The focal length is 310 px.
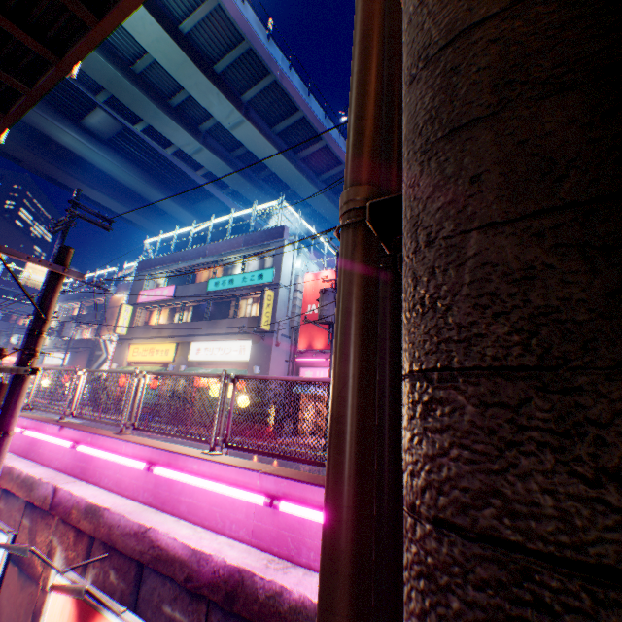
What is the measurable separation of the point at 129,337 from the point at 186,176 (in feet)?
68.6

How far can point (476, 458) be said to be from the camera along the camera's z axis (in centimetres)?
76

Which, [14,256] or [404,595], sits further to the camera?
[14,256]

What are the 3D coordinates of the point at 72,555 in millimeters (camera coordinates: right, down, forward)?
(-3659, 3749, 4770)

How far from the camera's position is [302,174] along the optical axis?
30453 mm

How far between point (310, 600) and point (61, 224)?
15966 millimetres

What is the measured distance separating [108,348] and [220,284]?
58.4 feet

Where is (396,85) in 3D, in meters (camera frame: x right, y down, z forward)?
(0.65, -1.73, 2.39)

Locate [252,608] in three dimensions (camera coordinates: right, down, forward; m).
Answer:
(-0.57, 2.89, 3.02)

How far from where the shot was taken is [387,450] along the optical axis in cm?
165

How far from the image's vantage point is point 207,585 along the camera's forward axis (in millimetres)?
3326

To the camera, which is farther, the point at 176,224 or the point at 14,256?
the point at 176,224

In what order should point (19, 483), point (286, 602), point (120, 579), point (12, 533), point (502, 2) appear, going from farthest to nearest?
point (19, 483)
point (12, 533)
point (120, 579)
point (286, 602)
point (502, 2)

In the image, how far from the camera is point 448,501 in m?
0.78

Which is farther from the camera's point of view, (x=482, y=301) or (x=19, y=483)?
(x=19, y=483)

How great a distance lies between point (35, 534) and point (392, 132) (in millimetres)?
8110

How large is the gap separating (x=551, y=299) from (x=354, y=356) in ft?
2.40

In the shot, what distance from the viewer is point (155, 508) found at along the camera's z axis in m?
4.69

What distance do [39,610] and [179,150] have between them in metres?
34.1

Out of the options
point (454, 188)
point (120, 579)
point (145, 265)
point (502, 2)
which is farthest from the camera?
point (145, 265)

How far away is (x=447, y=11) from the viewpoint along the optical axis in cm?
122

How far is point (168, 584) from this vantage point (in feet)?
12.4

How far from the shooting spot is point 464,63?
3.60ft
